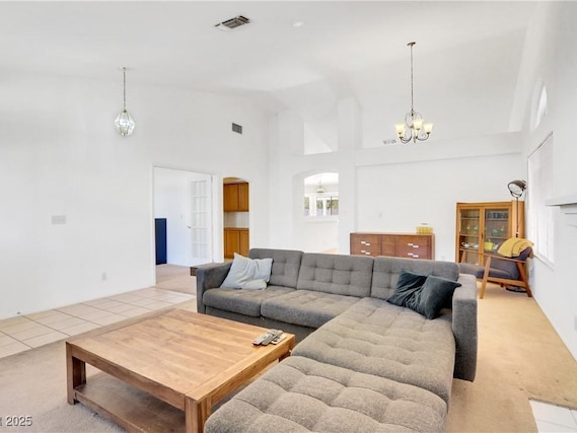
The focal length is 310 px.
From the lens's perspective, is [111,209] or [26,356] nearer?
[26,356]

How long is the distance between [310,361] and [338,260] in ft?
5.21

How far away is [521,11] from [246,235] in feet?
20.8

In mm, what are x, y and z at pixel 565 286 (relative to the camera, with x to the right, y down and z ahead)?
(2497, 631, 2680)

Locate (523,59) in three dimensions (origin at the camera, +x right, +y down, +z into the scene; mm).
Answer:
(3538, -2361, 4490)

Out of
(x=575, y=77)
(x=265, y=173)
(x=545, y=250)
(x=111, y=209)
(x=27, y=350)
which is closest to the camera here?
(x=575, y=77)

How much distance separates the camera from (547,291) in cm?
334

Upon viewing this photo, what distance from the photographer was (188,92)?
18.5ft

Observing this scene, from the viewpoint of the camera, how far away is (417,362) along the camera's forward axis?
1578 mm

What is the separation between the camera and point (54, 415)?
192 centimetres

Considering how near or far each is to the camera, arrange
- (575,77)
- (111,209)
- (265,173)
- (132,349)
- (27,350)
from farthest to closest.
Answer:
(265,173), (111,209), (27,350), (575,77), (132,349)

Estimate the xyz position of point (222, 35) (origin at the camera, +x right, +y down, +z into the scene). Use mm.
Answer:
(-751, -2067, 3547)

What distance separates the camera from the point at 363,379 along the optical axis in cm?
143

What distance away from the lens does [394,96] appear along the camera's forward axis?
19.8 feet

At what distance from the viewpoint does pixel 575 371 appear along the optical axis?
2.24m

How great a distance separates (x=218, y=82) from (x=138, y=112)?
54.7 inches

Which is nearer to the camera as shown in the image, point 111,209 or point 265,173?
point 111,209

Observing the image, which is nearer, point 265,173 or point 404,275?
point 404,275

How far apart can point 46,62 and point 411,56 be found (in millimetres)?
4736

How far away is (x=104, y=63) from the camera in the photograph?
386cm

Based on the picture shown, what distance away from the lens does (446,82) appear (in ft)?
17.6

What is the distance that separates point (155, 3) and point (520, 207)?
216 inches

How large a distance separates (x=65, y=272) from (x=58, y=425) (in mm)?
2892
